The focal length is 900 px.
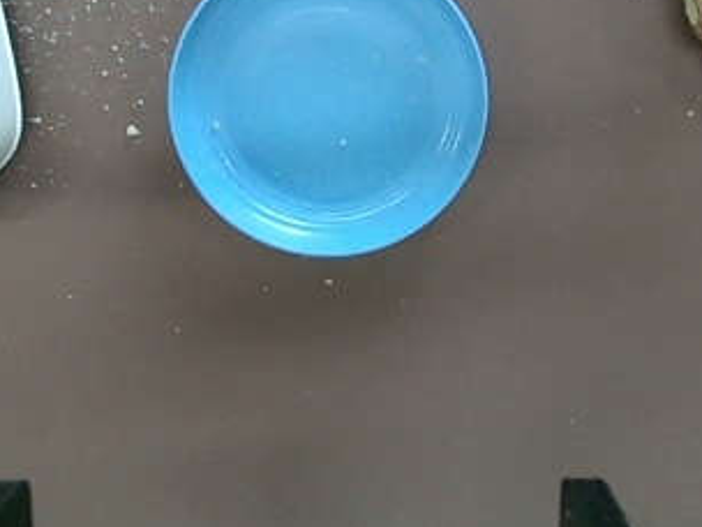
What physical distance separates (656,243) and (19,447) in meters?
0.472

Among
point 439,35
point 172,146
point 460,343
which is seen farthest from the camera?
point 460,343

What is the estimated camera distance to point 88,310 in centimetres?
62.2

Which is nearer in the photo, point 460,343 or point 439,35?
point 439,35

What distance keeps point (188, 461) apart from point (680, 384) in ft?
1.172

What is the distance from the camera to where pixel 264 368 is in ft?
2.100

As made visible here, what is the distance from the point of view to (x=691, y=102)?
0.577 meters

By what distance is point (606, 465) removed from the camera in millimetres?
674

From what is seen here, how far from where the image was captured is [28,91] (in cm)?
56.5

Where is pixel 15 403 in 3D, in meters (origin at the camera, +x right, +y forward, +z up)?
(-0.237, 0.646, -0.097)

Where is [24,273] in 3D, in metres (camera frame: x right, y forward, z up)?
(-0.221, 0.611, -0.006)

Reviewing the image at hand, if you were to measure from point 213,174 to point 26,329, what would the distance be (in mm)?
179

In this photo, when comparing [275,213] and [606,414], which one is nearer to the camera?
[275,213]

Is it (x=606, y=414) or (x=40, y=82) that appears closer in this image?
(x=40, y=82)

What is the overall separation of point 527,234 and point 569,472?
0.189 meters

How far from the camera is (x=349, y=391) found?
0.648 metres

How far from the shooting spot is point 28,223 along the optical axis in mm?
598

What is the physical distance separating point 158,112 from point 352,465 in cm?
29.0

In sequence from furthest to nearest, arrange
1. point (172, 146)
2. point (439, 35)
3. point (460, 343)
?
point (460, 343) > point (172, 146) > point (439, 35)

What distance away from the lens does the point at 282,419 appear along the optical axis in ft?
2.148

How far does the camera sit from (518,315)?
629 mm

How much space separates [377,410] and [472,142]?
0.210 meters

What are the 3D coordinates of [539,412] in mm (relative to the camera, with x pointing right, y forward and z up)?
(135, 657, -105)
